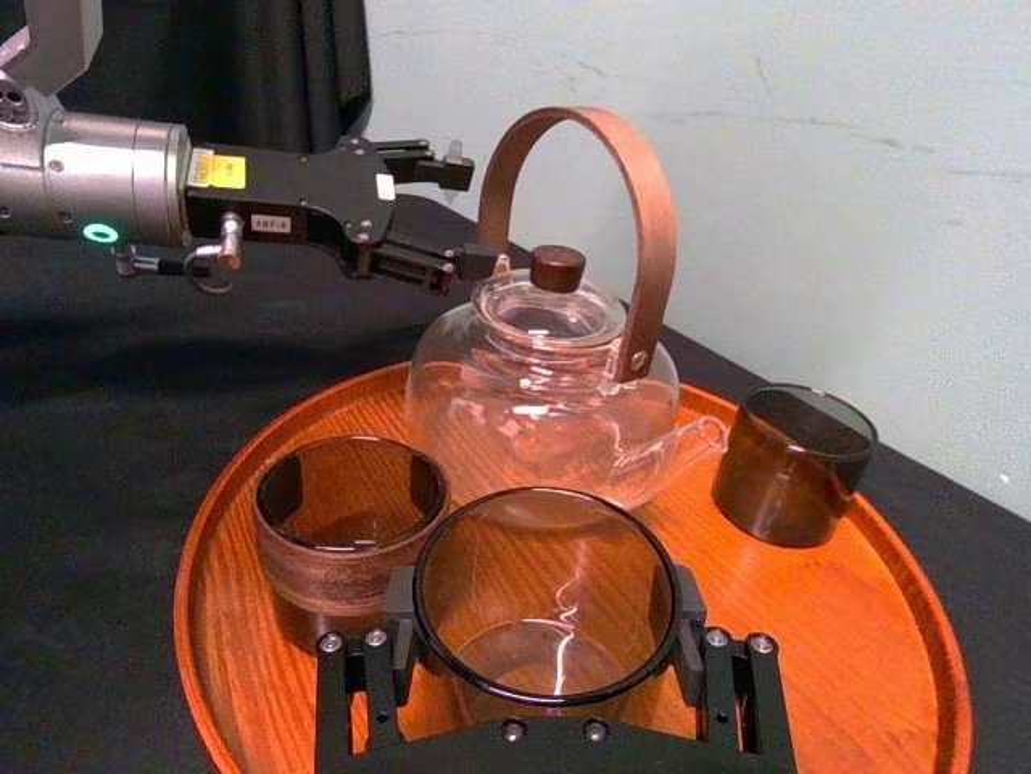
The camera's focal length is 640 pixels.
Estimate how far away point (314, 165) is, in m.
0.330
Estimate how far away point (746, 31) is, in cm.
45.6
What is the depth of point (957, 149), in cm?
37.1
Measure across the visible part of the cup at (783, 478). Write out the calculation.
True size: about 8.6 cm
Edge pixels: (757, 535), (824, 392)
Size in the image = sqrt((824 - 757)^2 + (535 - 392)^2) = 158 px
